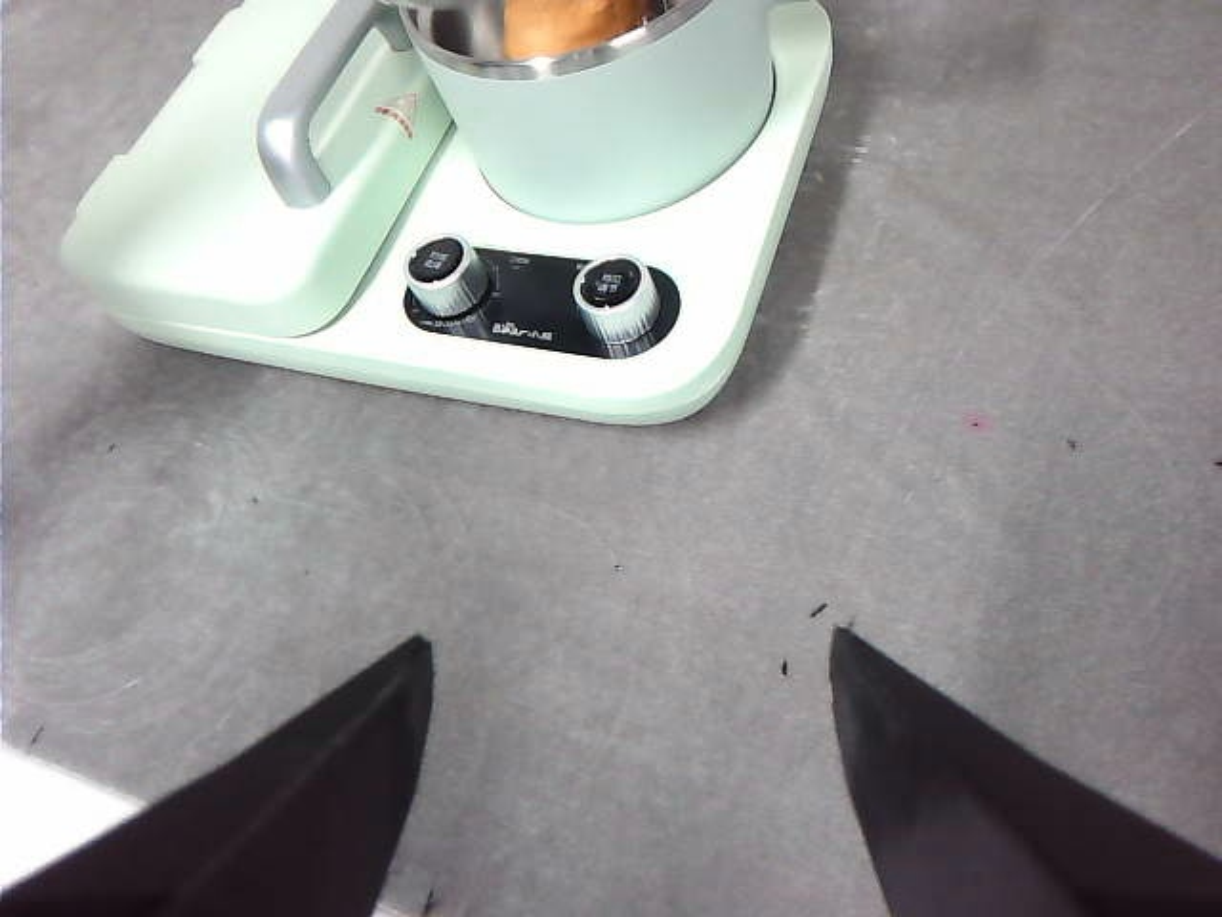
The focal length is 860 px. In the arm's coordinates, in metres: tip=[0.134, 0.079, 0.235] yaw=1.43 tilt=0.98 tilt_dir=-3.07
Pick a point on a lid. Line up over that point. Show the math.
Lid: pixel (243, 218)
Going straight down, the gripper lands at: (816, 876)
Error right in the picture: about -0.224 m
Error up in the picture: about 0.276 m
Picture right, in the arm's axes = (cos(yaw), sin(yaw)) = (cos(1.43), sin(1.43)) = (0.140, 0.990)
Picture up, in the arm's axes = (-sin(yaw), cos(yaw)) = (-0.990, 0.140)
Move = error right * picture right + error up * picture up = -0.224 * (0.140, 0.990) + 0.276 * (-0.990, 0.140) = (-0.305, -0.183) m
Target = tip + move = (0.134, 0.079) + (-0.305, -0.183) = (-0.171, -0.104) m
Distance to move = sqrt((-0.305)^2 + (-0.183)^2) = 0.356 m
Lined up already (within 0.02 m)? 0.356 >= 0.02, so no
